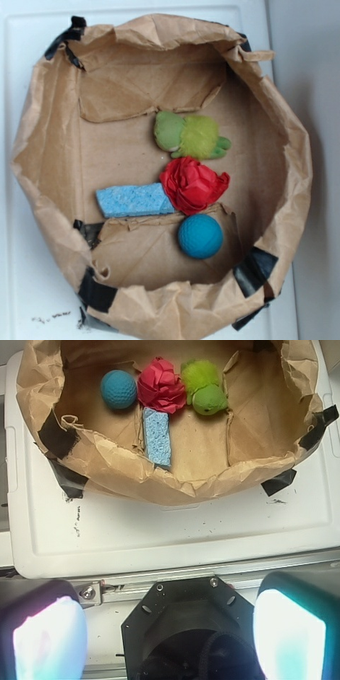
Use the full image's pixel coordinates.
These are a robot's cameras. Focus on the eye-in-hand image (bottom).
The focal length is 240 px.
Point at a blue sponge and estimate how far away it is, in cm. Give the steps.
Pixel: (156, 435)
Opposite edges: (144, 439), (170, 437)
Apparent size = sqrt((170 - 144)^2 + (439 - 437)^2) = 26 px
Physical size: about 2.8 cm
Distance from the camera = focal length * physical size / apparent size = 240 * 2.8 / 26 = 25.8 cm
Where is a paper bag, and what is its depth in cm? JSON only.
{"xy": [158, 482], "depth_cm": 15.9}
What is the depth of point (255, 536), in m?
0.281
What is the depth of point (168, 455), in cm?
26.5
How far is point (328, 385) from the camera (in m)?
0.287
